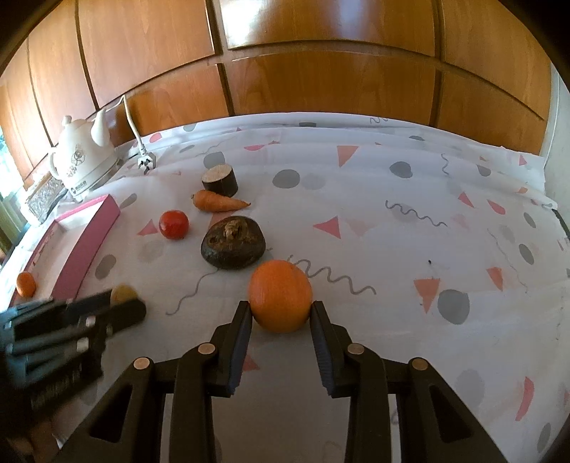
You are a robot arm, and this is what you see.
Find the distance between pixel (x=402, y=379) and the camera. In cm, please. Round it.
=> 6 cm
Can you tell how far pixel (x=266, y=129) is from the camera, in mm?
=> 326 mm
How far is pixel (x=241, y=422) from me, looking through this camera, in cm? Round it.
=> 9 cm
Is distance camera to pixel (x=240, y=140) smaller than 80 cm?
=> yes
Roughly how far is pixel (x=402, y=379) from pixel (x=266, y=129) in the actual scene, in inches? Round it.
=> 14 in
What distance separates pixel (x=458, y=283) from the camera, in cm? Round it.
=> 13 cm
